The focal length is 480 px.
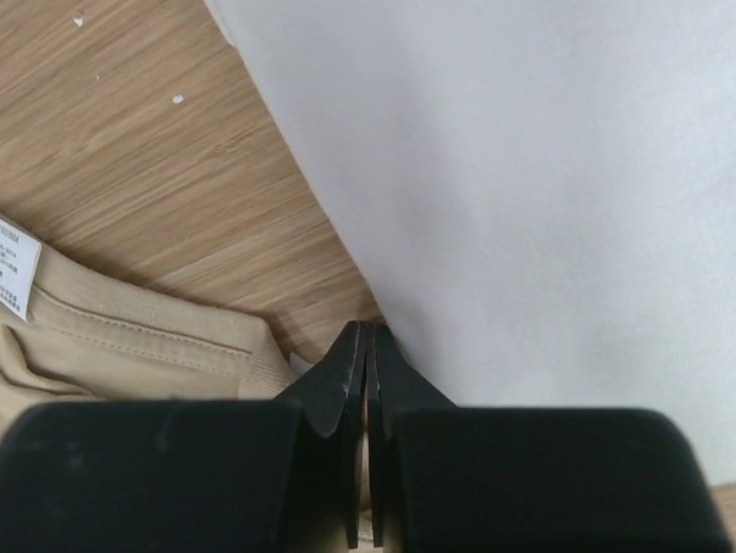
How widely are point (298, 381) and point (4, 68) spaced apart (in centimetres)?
14.5

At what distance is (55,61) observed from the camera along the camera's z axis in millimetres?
147

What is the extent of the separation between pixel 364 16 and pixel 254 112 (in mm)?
43

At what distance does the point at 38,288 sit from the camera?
0.155 m

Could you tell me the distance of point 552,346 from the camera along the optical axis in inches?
5.18

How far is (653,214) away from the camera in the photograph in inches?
4.45

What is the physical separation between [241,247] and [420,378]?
8.0 centimetres

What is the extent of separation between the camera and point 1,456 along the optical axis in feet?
0.109

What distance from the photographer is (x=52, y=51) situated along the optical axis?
5.77 inches

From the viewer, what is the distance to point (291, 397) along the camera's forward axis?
86 mm

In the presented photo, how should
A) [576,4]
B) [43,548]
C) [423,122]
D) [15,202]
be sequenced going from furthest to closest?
[15,202], [423,122], [576,4], [43,548]

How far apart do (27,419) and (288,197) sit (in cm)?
11.4

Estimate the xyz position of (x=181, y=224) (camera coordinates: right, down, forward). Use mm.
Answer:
(-60, -17, 153)

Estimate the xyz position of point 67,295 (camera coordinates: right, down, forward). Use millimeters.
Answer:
(-98, 6, 155)

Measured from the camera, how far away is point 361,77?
12.1cm

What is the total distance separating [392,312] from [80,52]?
0.124m

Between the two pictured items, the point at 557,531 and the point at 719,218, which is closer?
the point at 557,531

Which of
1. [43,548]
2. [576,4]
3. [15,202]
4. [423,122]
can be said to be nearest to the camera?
[43,548]

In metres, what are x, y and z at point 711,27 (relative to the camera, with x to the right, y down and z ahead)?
(0.071, -0.052, 0.097)

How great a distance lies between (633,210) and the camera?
0.374 feet

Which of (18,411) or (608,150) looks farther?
(18,411)

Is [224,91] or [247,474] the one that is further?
[224,91]
